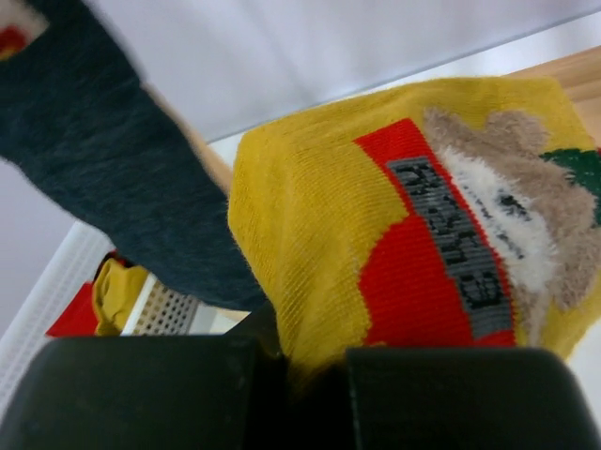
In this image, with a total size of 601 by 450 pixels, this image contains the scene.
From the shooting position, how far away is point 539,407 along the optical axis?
3.0 cm

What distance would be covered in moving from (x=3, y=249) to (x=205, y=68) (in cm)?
42.1

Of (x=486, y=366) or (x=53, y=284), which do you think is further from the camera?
(x=53, y=284)

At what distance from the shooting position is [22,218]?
564 millimetres

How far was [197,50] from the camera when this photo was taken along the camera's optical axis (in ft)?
1.962

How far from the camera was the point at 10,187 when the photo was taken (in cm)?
55.7

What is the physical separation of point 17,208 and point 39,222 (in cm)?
3.7

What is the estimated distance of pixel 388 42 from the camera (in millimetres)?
527

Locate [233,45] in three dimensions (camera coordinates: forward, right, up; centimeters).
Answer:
(57.9, -11.4, 28.7)

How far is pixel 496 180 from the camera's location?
7.7cm

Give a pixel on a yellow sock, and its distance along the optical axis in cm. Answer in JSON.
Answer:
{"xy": [404, 226], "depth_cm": 6.9}

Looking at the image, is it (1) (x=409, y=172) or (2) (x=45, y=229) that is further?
(2) (x=45, y=229)

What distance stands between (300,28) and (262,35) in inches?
2.45

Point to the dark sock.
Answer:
(114, 179)

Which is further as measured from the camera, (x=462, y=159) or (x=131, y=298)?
(x=131, y=298)

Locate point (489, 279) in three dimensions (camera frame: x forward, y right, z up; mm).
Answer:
(66, 34, -10)

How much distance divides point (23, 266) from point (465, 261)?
0.677 metres

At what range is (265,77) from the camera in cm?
61.7

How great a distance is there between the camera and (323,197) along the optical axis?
7.2 centimetres
